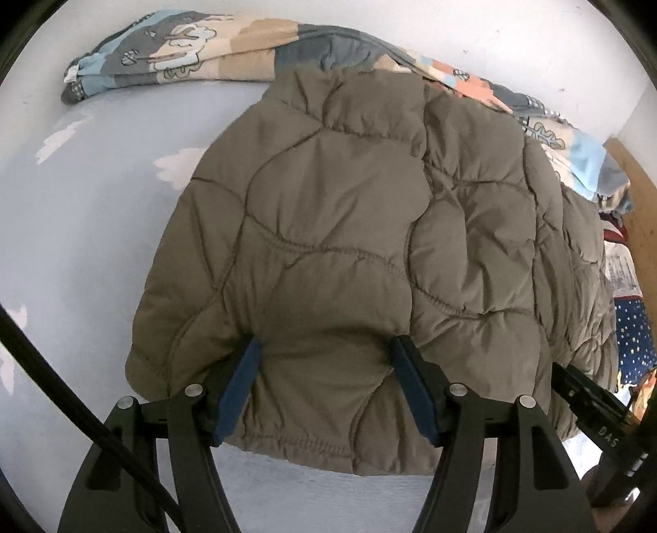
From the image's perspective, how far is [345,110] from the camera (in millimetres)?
153

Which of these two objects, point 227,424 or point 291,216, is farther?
point 291,216

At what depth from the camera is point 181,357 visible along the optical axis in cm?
9.8

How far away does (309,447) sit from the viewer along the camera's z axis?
0.096 m

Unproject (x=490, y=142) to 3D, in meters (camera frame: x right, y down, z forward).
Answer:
(0.126, -0.102, 0.144)

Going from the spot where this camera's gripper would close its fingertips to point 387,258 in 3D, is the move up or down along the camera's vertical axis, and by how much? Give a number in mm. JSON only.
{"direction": "up", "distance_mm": 43}

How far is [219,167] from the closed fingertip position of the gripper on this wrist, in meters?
0.118

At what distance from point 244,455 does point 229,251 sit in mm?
127

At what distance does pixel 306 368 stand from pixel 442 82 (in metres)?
0.563

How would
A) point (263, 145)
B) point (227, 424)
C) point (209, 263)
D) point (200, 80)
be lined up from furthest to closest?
point (200, 80) > point (263, 145) > point (209, 263) > point (227, 424)

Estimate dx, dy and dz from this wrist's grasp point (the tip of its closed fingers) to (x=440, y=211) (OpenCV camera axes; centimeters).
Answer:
(6.6, -7.2, 0.3)

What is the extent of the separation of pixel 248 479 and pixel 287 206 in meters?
0.168

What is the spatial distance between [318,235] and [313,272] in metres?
0.019

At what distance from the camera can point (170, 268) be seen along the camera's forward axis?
11.0 centimetres

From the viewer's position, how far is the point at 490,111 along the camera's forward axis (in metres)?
0.152

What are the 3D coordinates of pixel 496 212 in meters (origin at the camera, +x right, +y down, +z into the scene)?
(0.108, -0.040, 0.132)

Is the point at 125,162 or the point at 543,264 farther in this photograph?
the point at 125,162

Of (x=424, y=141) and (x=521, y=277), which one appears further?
(x=424, y=141)

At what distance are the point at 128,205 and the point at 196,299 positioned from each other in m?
0.183

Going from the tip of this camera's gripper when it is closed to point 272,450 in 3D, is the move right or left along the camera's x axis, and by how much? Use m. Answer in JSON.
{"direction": "left", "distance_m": 0.025}

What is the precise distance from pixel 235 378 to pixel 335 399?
4.5 cm

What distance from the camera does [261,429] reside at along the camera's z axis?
9.8 centimetres

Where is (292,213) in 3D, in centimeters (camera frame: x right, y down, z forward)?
(-1.7, -3.1, 12.3)

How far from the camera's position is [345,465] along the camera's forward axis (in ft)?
0.310

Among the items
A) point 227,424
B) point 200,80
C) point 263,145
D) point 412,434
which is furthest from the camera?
point 200,80

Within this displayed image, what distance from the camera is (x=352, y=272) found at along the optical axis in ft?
0.377

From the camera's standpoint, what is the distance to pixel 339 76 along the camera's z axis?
16.6 cm
